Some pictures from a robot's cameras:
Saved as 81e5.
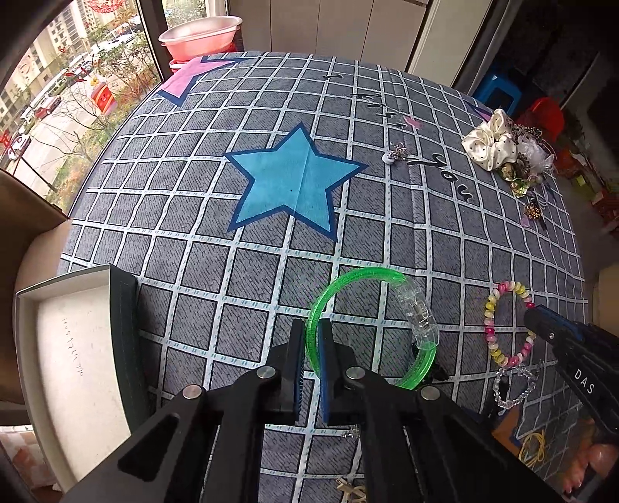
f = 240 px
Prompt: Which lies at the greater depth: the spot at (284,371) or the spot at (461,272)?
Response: the spot at (461,272)

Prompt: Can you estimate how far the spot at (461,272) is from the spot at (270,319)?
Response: 169 millimetres

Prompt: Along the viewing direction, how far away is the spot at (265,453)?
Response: 133 millimetres

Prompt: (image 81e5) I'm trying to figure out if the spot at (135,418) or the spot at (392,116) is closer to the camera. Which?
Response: the spot at (135,418)

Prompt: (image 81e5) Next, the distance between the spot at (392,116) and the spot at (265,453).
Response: 366 millimetres

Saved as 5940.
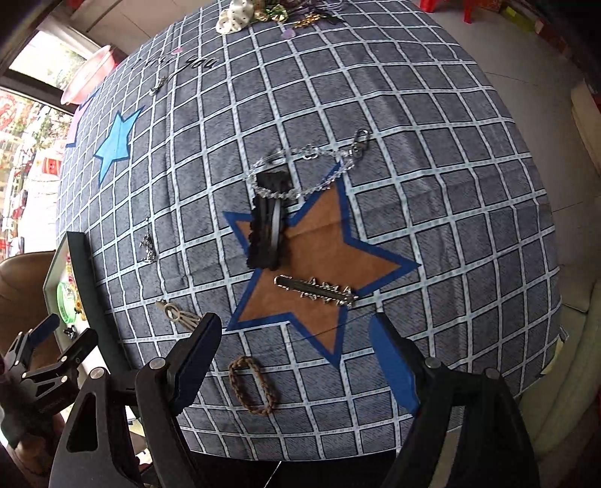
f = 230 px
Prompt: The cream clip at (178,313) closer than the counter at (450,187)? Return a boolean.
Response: false

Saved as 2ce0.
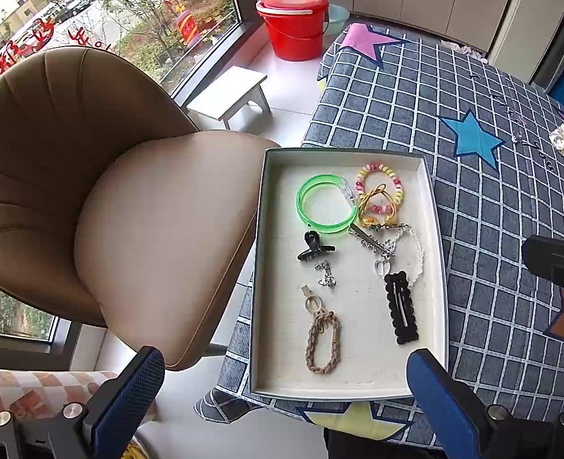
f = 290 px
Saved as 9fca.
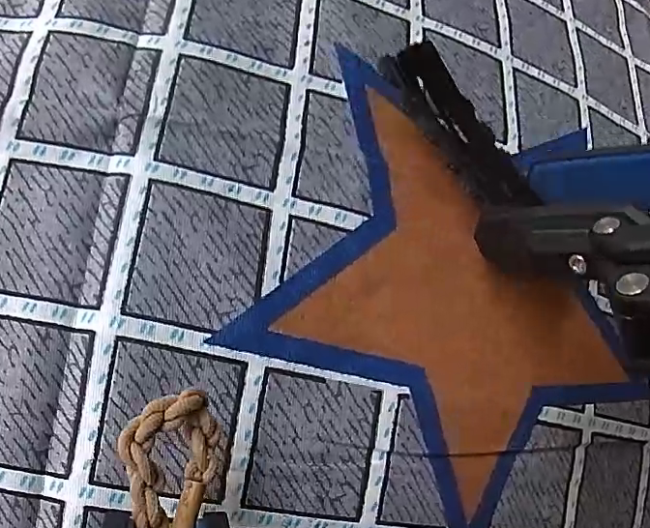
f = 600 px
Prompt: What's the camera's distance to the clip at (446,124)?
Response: 187 millimetres

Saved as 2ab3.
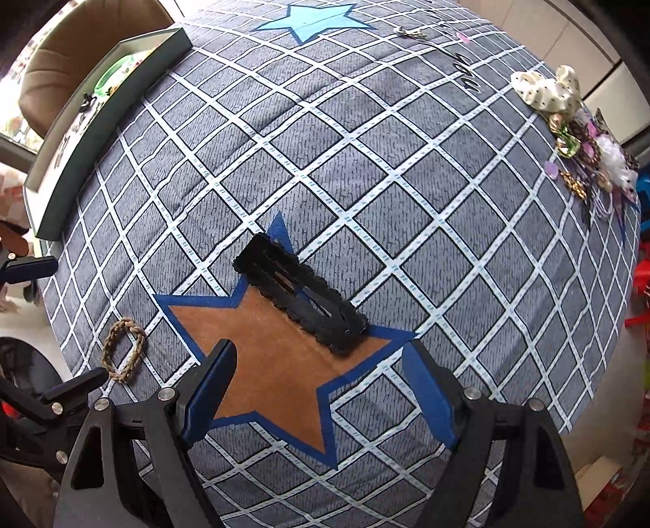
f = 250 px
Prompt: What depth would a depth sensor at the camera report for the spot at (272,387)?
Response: 139 millimetres

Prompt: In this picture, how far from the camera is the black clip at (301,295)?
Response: 139 millimetres

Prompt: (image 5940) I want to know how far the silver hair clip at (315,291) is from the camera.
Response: 175 millimetres

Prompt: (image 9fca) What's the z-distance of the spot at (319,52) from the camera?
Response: 185 millimetres

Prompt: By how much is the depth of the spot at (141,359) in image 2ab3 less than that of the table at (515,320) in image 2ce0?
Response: 130 millimetres

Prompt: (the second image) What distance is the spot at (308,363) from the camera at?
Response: 181 millimetres

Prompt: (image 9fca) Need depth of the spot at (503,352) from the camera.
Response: 182 millimetres

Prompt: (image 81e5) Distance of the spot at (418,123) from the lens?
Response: 243 millimetres

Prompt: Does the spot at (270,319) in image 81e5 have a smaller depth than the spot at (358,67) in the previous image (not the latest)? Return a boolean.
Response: true

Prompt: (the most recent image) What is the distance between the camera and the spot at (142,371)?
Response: 146 millimetres

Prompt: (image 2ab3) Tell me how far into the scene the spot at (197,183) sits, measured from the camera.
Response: 152 millimetres

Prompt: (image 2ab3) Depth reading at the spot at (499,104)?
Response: 141 millimetres

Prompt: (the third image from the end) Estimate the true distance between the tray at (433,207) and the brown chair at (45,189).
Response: 711 millimetres

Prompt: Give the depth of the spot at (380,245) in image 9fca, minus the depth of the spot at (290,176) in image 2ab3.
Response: 26 millimetres

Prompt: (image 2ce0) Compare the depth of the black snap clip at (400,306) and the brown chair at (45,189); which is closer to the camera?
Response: the black snap clip

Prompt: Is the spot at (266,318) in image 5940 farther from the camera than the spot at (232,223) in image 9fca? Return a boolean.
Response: true

